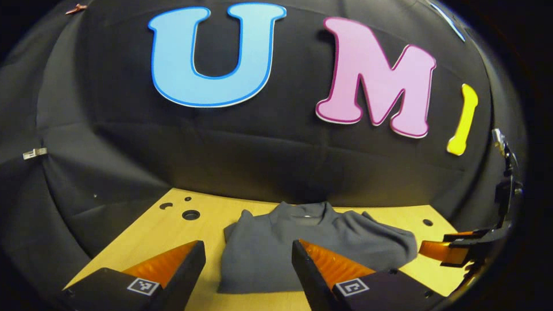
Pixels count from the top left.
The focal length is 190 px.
In this photo, of pixel (339, 117) and pixel (130, 271), the more distant one is pixel (339, 117).
Comparing pixel (317, 33) and pixel (321, 240), the more distant object is pixel (321, 240).
The camera is separated from pixel (382, 77) by 0.349 metres.
